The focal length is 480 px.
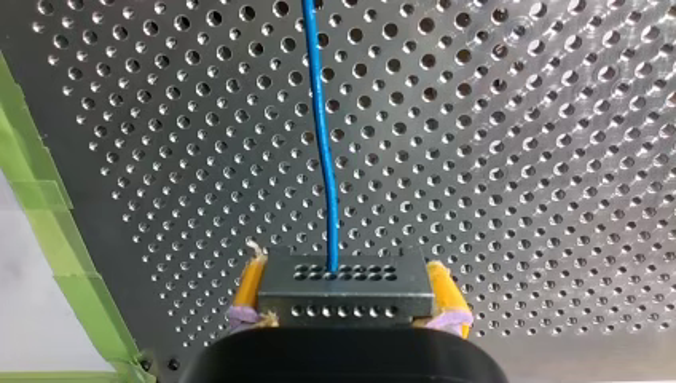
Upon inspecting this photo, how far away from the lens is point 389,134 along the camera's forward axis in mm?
309

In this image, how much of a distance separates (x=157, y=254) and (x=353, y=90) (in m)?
0.208

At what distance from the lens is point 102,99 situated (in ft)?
1.029

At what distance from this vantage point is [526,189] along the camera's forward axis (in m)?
0.322

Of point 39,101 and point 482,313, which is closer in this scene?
point 39,101

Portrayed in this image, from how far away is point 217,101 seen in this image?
1.009ft

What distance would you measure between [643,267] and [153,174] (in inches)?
14.12

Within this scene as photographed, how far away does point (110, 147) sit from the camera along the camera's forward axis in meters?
0.333

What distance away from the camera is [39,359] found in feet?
1.579

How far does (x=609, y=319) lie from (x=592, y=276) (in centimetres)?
5.0

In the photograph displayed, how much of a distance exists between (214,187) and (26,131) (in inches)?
5.22

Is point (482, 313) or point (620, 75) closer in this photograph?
point (620, 75)

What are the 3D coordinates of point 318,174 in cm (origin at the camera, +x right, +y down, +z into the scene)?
(-1.5, -2.1, 32.9)

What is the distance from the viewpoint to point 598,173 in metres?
0.312

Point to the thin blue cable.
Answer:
[322,144]

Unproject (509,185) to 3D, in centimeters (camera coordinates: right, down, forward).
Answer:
(11.5, -1.3, 32.6)

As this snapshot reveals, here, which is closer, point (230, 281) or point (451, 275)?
point (451, 275)

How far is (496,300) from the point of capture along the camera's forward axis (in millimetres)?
380

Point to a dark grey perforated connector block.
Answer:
(343,300)

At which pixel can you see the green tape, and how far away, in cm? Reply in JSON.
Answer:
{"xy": [48, 222], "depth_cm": 37.5}
